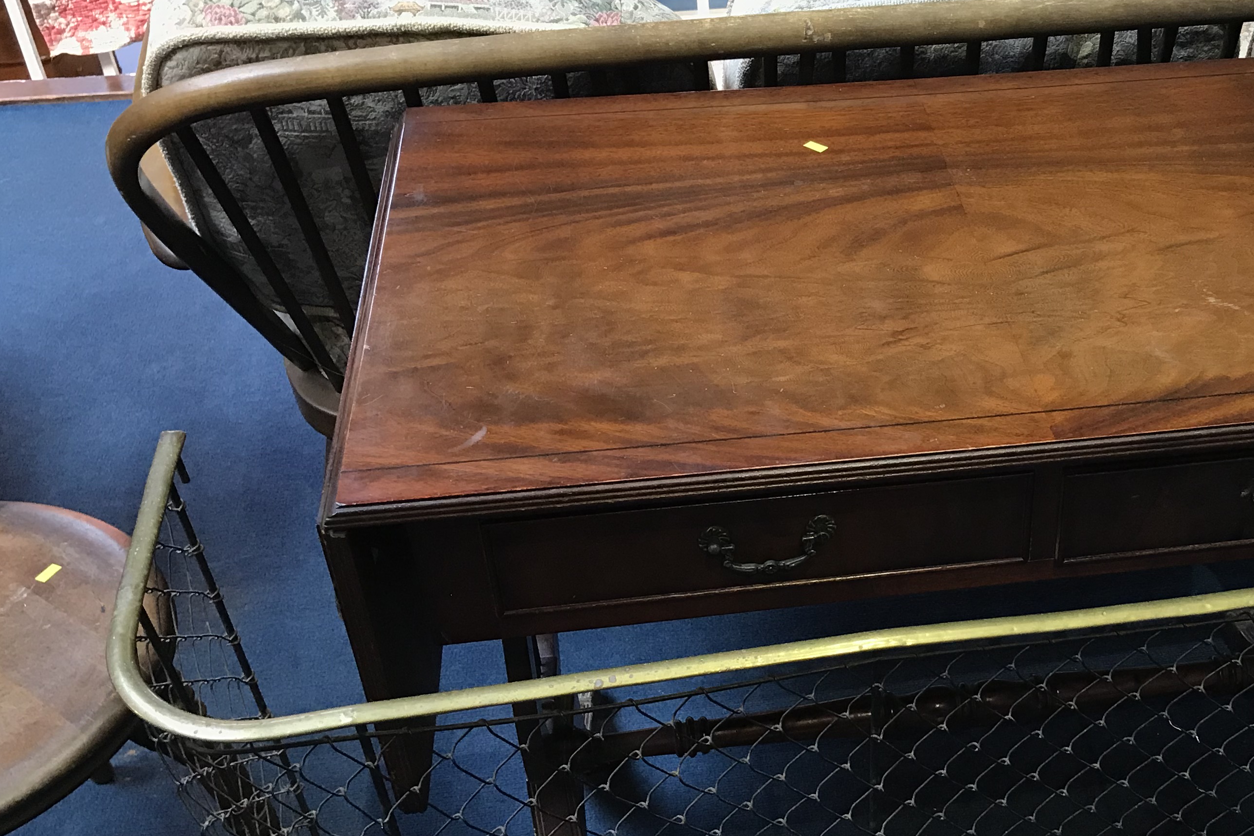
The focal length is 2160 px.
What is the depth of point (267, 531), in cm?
239.0
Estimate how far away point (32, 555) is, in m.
1.824
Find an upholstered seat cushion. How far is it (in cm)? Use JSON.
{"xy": [326, 26], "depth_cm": 172.3}
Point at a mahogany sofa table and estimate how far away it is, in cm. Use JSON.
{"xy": [949, 366], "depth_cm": 148.8}
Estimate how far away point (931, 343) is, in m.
1.506
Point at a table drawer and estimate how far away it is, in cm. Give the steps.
Location: (755, 541)
Endpoints: (493, 568), (1025, 513)
Apparent size = √((1025 − 493)² + (568 − 513)²) = 535 px
True size ≈ 36.4 cm
Distance = focal length × true size ÷ apparent size = 2160 × 36.4 ÷ 535 = 147.0 cm
